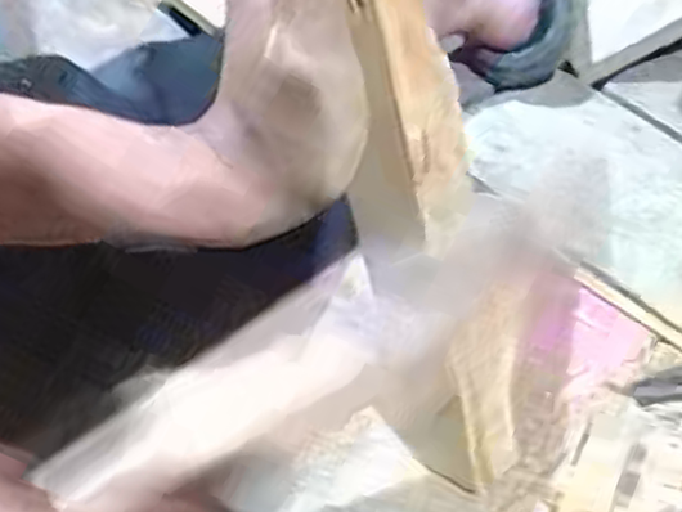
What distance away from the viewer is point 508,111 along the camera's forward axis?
0.692 metres

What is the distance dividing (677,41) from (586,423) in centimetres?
34.9

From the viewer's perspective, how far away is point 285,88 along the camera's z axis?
0.287 m

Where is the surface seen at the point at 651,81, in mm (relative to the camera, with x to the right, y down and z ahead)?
(246, -139, 723)

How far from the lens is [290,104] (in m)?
0.289

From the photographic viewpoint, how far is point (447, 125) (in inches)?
12.05

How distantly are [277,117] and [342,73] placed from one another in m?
0.028

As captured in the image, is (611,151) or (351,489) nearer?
(351,489)

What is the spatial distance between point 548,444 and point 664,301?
12.5 cm

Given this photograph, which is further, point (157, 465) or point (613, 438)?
point (613, 438)

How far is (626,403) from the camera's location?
0.522 m

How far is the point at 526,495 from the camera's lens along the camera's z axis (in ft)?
1.597

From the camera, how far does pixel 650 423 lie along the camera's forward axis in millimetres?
510

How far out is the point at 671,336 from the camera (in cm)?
54.8

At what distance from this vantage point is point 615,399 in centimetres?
52.4

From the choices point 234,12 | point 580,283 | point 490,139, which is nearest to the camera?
point 234,12

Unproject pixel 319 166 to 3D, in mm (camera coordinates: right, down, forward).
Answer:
(-6, -29, 304)

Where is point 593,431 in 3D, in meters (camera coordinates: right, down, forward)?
(0.142, 0.099, 0.511)

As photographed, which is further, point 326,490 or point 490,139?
point 490,139

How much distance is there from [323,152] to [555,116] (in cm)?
43.8

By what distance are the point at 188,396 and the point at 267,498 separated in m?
0.159

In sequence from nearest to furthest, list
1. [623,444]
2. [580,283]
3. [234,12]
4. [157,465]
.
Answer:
1. [157,465]
2. [234,12]
3. [623,444]
4. [580,283]
